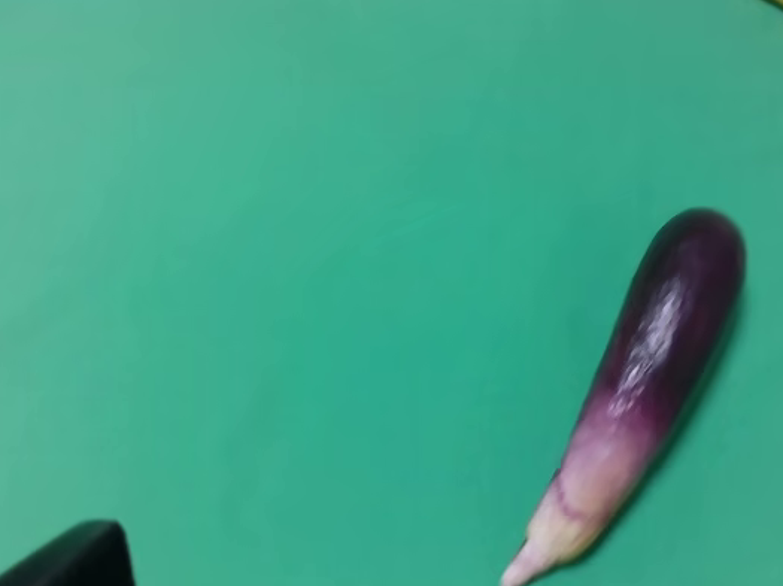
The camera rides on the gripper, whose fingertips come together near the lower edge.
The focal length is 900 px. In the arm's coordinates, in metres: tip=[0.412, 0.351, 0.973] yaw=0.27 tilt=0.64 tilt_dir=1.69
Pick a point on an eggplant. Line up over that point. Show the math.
Eggplant: at (646, 380)
Spot straight below the gripper: (412, 566)
Error right in the image ≈ 0.086 m
Error up in the image ≈ 0.067 m
Image right, in the arm's axes = (cos(yaw), sin(yaw)) = (cos(0.27), sin(0.27)) = (0.964, 0.267)
Image up, in the arm's axes = (-sin(yaw), cos(yaw)) = (-0.267, 0.964)
Move = error right * image right + error up * image up = 0.086 * (0.964, 0.267) + 0.067 * (-0.267, 0.964) = (0.065, 0.088) m
Target = tip + move = (0.412, 0.351) + (0.065, 0.088) = (0.477, 0.439) m
Distance to move = sqrt(0.065^2 + 0.088^2) = 0.109 m
Lined up before the move (within 0.02 m)? 0.109 >= 0.02, so no
